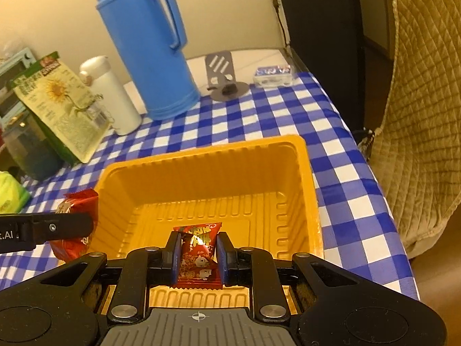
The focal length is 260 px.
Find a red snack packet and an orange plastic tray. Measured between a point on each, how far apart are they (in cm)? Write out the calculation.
Red snack packet: at (198, 272), depth ≈ 12.8 cm
Orange plastic tray: at (256, 186), depth ≈ 30.6 cm
Offset across the image ≈ 8.1 cm
Depth offset = 30.6 − 12.8 = 17.8 cm
Distance = √(offset across the image² + depth offset²) = √(8.1² + 17.8²) = 19.6 cm
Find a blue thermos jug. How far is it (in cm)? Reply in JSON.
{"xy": [148, 36], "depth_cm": 42.5}
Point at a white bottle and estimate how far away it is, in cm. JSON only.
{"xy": [96, 73], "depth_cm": 45.1}
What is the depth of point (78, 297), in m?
0.059
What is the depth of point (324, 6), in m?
0.625
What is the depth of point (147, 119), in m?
0.572
